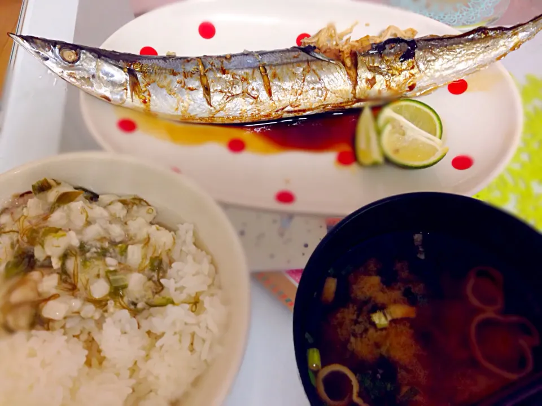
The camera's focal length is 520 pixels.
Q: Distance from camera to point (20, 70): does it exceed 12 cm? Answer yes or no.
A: yes
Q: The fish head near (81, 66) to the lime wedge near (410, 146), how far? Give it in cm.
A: The straight-line distance between the fish head near (81, 66) and the lime wedge near (410, 146) is 18.1 cm.
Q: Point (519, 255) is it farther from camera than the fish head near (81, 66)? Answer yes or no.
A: no
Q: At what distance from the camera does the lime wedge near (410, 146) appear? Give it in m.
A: The lime wedge near (410, 146) has a depth from the camera of 0.279 m.
